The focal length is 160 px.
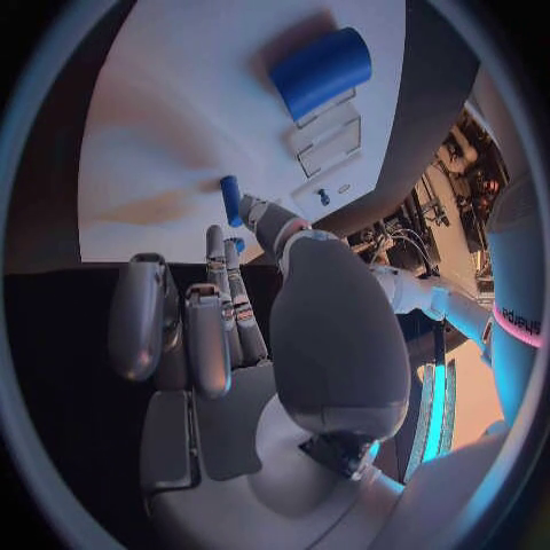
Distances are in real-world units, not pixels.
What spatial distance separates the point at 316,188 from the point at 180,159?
0.178 m

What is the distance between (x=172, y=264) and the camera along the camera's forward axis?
0.252 m

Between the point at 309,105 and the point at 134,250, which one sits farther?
the point at 134,250

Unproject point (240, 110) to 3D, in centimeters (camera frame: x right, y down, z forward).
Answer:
(-2.2, -9.4, 8.6)

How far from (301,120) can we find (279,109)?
20 mm

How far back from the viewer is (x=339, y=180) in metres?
0.206

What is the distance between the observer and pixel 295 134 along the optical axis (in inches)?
4.51

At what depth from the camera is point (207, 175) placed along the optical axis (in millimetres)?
128

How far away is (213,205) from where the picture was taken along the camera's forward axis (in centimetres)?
17.0

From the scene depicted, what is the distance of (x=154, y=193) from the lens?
0.368ft

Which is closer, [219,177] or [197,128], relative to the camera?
[197,128]

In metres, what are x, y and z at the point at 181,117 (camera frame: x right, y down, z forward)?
(-0.060, -0.084, 0.072)

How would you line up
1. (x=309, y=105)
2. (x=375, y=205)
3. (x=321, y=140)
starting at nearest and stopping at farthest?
1. (x=309, y=105)
2. (x=321, y=140)
3. (x=375, y=205)

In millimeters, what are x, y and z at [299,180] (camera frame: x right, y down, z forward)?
(38, -99, 188)

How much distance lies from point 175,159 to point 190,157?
12mm

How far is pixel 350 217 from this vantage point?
1.346ft

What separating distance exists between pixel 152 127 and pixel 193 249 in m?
0.188

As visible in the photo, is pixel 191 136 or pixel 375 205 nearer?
pixel 191 136

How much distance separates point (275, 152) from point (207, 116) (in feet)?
0.240

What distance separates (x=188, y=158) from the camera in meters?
0.103

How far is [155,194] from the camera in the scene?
11.4cm

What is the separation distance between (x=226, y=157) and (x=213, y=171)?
0.017 meters

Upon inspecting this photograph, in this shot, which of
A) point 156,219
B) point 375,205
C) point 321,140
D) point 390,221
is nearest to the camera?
point 321,140
